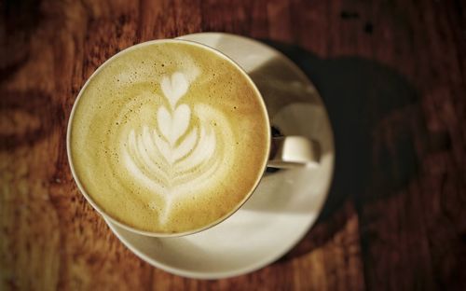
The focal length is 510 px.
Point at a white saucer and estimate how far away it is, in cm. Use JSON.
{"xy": [274, 191], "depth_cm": 29.9}
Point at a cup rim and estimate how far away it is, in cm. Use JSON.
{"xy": [152, 232], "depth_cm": 25.1}
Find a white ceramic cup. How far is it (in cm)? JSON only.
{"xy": [275, 151], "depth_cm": 26.5}
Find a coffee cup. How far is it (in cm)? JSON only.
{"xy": [173, 138], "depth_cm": 26.3}
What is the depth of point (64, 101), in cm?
31.5
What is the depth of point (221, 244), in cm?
29.1
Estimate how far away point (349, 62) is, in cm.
31.7
